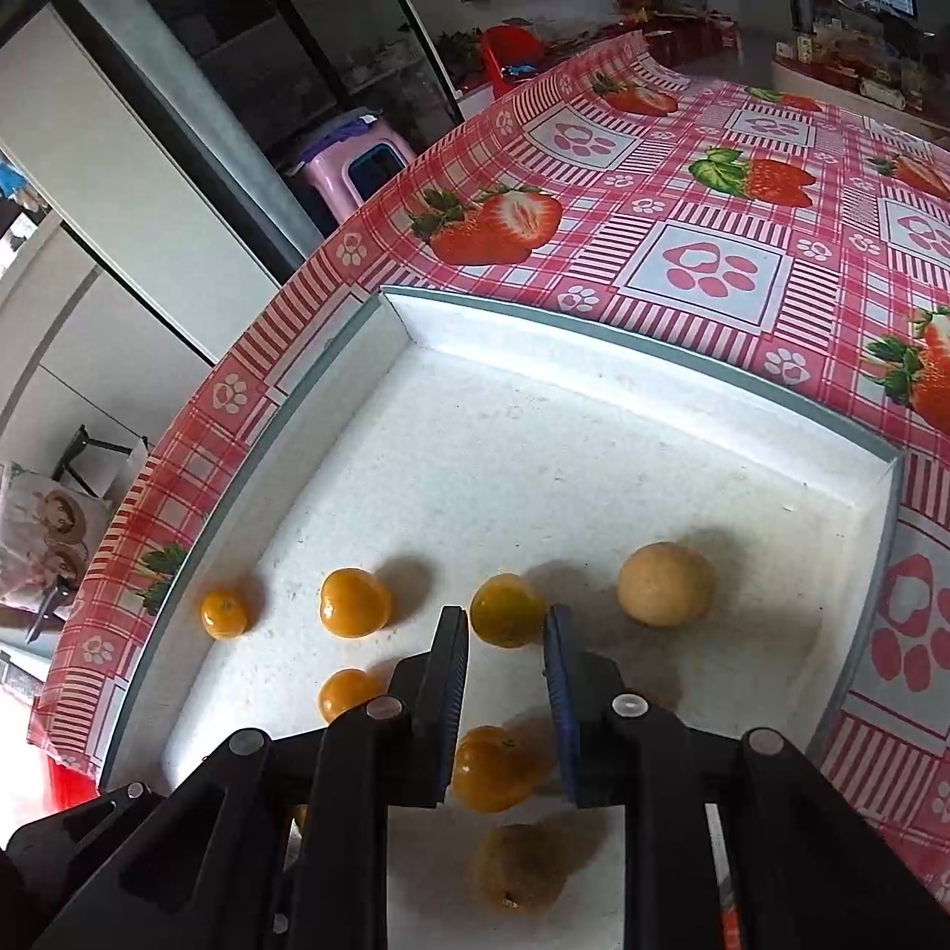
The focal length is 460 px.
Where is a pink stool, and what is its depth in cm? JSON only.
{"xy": [355, 164], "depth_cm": 94.0}
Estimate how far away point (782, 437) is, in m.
0.122
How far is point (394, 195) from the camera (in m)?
0.196
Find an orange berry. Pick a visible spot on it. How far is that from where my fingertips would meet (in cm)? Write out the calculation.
Where the fingertips would meet: at (505, 632), depth: about 12.9 cm
Orange berry: at (507, 610), depth: about 12.6 cm
Forward = object depth - fingertip depth = 12.6 - 12.9 = -0.3 cm
Right of the fingertips: about 0.0 cm
Down from the fingertips: about -0.7 cm
Straight-line distance = sqrt(forward^2 + right^2 + down^2) = sqrt((-0.3)^2 + 0.0^2 + (-0.7)^2) = 0.8 cm
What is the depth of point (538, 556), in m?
0.146
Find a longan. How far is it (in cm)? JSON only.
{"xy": [664, 584], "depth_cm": 11.0}
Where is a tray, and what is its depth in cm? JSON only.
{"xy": [663, 349], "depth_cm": 12.9}
